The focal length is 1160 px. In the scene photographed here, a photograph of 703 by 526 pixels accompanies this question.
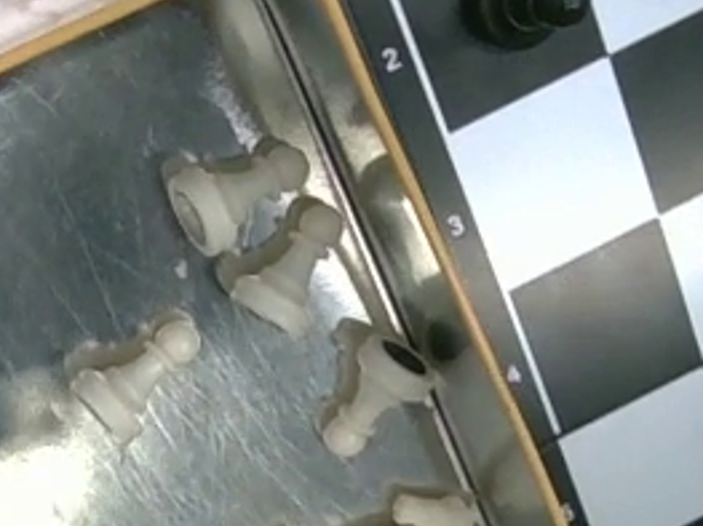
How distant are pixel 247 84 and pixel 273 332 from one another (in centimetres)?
4.6

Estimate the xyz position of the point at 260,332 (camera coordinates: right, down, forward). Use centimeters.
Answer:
(-1.8, 1.3, 22.0)

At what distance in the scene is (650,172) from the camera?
219 millimetres

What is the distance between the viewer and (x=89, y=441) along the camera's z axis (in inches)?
8.47

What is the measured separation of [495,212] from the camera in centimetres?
21.3

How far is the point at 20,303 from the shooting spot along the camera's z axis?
0.21m

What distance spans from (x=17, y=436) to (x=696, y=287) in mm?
131

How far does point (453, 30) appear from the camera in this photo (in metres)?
0.20

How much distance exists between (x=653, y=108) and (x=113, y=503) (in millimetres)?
124

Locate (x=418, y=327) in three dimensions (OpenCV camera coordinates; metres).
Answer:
(0.012, 0.013, 0.223)

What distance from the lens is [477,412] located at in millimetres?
221

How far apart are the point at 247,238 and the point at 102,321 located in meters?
0.03

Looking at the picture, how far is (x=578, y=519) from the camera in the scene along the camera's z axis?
23.2cm

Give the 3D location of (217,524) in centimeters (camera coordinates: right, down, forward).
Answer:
(-2.7, 5.2, 22.5)

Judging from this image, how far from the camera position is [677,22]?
21.4 centimetres

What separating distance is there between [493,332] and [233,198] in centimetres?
5.4

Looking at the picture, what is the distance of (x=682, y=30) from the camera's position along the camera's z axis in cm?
21.5

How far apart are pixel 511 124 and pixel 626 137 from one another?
2.2cm
